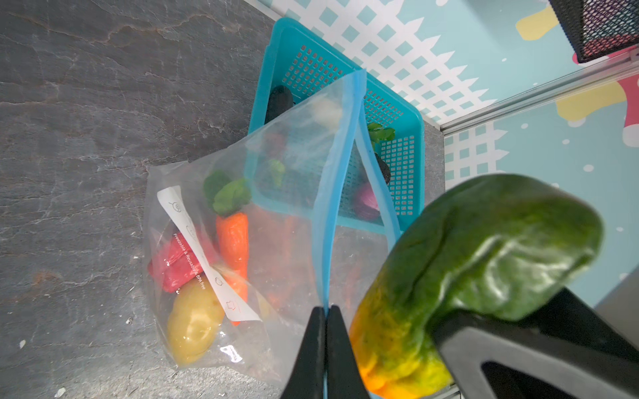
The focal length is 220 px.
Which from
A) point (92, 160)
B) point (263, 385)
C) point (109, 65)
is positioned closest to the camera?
point (92, 160)

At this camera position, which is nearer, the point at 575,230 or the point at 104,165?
the point at 575,230

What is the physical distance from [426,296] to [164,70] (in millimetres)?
407

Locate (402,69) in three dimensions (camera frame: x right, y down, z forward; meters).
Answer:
(0.204, -0.297, 0.578)

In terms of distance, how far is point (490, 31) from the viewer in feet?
1.525

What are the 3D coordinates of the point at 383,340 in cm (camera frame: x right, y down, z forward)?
(2.5, 5.8, 9.3)

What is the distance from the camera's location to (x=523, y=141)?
1.997 feet

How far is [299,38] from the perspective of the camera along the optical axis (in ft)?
1.112

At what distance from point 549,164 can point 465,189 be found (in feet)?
2.289

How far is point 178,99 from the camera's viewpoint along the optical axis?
323mm

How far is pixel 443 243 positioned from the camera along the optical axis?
3.18 inches

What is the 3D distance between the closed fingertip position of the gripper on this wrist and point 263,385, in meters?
0.343

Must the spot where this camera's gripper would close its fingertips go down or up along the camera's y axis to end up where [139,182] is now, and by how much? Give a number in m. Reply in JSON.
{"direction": "up", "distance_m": 0.063}

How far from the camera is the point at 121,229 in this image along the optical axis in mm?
272

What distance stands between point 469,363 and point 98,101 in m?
0.414

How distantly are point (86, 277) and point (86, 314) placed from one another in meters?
0.037

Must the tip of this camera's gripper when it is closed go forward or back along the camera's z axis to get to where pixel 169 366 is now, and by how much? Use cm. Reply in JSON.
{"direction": "forward", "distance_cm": 18.7}

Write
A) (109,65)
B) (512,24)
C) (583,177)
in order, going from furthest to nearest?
(583,177), (512,24), (109,65)

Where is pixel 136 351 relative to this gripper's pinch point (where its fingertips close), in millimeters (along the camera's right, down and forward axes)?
(-222, 127, 172)

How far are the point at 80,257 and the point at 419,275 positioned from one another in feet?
1.156

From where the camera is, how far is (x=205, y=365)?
0.975 ft

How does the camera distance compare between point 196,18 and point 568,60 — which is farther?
point 568,60

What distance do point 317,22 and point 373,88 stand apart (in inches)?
7.75

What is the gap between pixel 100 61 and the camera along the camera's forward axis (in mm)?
281

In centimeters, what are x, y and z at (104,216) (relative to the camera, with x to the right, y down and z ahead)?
(-26.1, 2.7, 26.5)

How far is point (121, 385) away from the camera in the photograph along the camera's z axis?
0.839 ft
